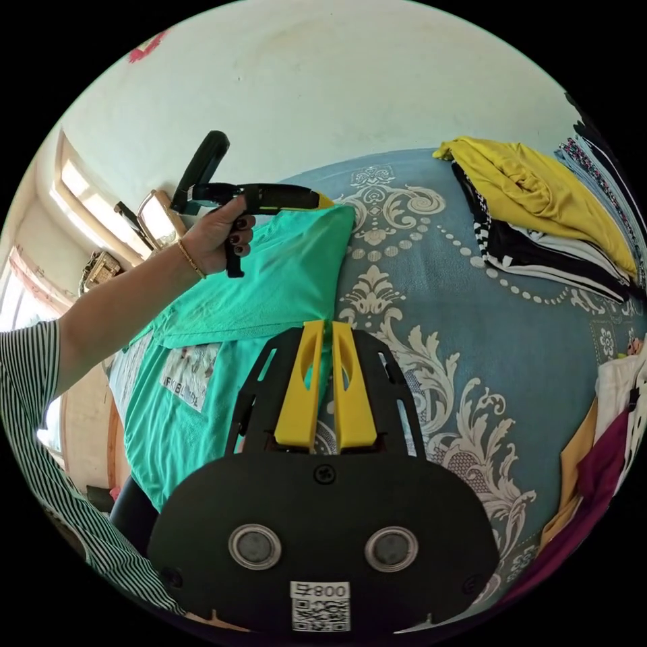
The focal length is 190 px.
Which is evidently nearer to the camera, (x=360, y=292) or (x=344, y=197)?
(x=360, y=292)

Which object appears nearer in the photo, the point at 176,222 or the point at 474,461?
the point at 474,461

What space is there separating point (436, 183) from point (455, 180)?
59mm

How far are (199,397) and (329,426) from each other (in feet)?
0.94

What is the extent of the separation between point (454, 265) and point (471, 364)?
0.496 ft

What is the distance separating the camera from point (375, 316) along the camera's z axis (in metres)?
0.26

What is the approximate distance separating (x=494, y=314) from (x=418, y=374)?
13.1cm

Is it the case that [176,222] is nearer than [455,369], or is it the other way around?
[455,369]

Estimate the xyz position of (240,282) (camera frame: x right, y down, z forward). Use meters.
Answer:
(-0.208, -0.111, 0.422)

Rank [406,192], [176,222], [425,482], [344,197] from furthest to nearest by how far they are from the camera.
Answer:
[176,222] → [344,197] → [406,192] → [425,482]

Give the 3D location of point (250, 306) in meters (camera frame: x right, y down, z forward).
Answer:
(-0.155, -0.045, 0.365)

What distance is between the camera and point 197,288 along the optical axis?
520mm

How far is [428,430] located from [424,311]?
0.479 ft

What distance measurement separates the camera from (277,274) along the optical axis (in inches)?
14.64

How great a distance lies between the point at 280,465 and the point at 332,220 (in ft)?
1.31

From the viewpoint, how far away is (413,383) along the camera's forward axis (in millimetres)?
197

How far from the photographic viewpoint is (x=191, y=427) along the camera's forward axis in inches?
11.71

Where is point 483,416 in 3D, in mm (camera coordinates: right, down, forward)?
(169, 94, 150)

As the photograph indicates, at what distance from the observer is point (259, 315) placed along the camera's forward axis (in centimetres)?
34.1

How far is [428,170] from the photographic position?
1.218 feet

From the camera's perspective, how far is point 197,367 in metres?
0.36

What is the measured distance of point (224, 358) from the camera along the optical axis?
33.3cm

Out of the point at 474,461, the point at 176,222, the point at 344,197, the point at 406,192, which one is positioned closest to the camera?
the point at 474,461
